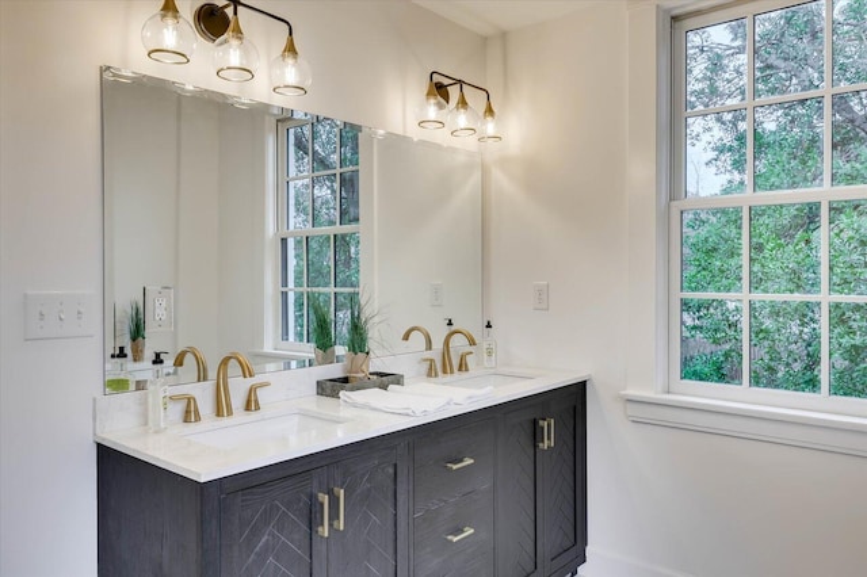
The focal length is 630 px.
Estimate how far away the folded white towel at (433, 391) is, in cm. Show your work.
Edges: (387, 389), (490, 395)
Real span ≈ 35.0 cm
Span in the image = √((490 - 387)² + (395 - 389)²) = 103 px
Depth = focal length · real span / span in the image = 630 · 35.0 / 103 = 214.1 cm
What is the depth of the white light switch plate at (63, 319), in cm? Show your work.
Edges: (24, 315), (94, 315)
Real span ≈ 17.5 cm
Span in the image = 94 - 24 = 70 px
Depth = focal length · real span / span in the image = 630 · 17.5 / 70 = 157.5 cm
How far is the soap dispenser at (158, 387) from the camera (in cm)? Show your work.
Edges: (157, 352), (157, 431)
Real span ≈ 21.0 cm
Span in the image = 431 - 352 = 79 px
Depth = focal length · real span / span in the image = 630 · 21.0 / 79 = 167.5 cm
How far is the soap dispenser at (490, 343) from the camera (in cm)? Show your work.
Edges: (488, 319), (490, 367)
Real span ≈ 21.4 cm
Span in the image = √((490 - 488)² + (367 - 319)²) = 48 px
Depth = focal length · real span / span in the image = 630 · 21.4 / 48 = 280.9 cm
